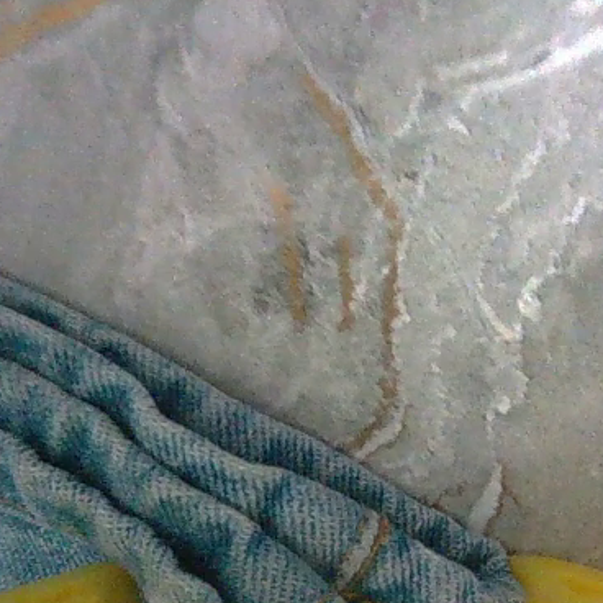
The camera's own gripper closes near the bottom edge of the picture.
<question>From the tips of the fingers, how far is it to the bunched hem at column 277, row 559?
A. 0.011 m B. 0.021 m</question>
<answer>B</answer>
